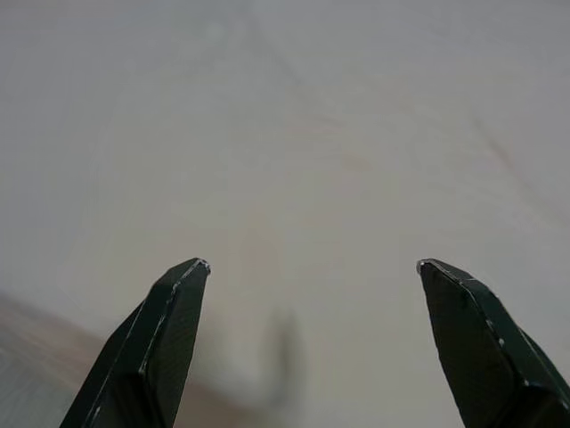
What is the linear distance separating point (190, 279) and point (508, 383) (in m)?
0.073

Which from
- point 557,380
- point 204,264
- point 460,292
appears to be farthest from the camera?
point 204,264

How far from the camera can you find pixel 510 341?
0.072m

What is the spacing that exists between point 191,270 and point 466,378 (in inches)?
2.79

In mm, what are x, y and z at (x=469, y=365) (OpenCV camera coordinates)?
(40, 33, 79)

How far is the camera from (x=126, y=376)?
0.065 m

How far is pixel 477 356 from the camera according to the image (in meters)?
0.077

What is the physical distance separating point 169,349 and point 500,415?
67 mm

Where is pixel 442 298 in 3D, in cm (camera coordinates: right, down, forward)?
(4.1, 2.3, 9.6)

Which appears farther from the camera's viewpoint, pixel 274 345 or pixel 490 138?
pixel 490 138

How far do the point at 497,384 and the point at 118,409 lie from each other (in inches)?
2.80

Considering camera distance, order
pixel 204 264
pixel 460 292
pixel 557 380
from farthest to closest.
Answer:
pixel 204 264, pixel 460 292, pixel 557 380

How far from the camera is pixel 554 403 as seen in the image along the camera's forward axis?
6.4cm

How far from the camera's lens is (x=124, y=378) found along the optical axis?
0.065 meters

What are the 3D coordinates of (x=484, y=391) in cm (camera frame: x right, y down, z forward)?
(4.0, 3.6, 7.4)

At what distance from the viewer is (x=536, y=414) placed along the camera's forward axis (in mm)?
65

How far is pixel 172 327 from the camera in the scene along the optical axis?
3.14 inches

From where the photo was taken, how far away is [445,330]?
0.301 feet

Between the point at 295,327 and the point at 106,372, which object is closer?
the point at 106,372

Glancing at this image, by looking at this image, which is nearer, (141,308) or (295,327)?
(141,308)

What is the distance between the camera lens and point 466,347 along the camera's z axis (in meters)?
0.081
